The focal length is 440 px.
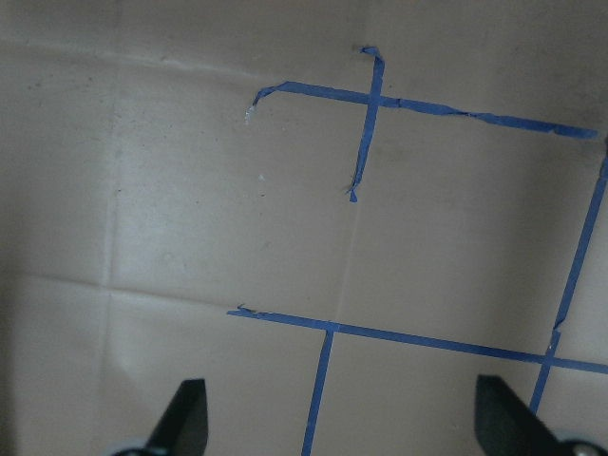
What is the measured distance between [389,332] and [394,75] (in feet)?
0.87

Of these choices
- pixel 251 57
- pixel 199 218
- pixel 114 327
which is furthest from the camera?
pixel 114 327

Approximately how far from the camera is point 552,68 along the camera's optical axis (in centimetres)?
41.7

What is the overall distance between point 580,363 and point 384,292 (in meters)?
0.23

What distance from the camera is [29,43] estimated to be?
42.7 cm

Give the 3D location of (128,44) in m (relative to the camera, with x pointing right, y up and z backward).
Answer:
(-0.171, 0.177, -0.424)

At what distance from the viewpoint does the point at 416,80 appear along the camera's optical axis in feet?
1.39

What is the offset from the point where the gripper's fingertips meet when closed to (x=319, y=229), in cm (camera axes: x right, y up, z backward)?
(0.2, 5.6, -29.7)

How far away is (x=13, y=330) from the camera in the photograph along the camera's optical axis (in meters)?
0.49

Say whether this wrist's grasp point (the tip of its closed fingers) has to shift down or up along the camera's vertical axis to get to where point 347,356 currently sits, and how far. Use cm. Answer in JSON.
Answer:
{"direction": "down", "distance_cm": 8.4}

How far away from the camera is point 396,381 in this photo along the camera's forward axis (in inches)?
19.35

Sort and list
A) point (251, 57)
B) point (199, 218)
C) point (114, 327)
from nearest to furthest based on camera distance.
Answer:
1. point (251, 57)
2. point (199, 218)
3. point (114, 327)

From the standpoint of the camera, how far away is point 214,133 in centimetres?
44.0

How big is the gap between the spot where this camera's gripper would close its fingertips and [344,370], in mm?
347

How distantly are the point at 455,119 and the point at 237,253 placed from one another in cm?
25.7

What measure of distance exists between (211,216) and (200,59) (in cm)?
15.4

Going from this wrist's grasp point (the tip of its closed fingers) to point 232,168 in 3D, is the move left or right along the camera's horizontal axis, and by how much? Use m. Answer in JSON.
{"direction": "left", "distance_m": 0.086}

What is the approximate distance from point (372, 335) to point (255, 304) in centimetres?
13.3

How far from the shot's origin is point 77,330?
491 mm

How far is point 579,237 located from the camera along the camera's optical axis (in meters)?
0.45

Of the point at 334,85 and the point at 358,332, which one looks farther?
the point at 358,332

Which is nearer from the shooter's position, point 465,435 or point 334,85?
point 334,85

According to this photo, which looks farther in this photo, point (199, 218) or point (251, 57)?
point (199, 218)

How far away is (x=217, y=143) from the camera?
442mm

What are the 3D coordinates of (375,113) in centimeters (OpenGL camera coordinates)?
(6.8, 11.2, -43.1)

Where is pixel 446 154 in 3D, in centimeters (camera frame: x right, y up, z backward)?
(13.8, 7.3, -43.7)

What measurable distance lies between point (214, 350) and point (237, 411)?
0.08 metres
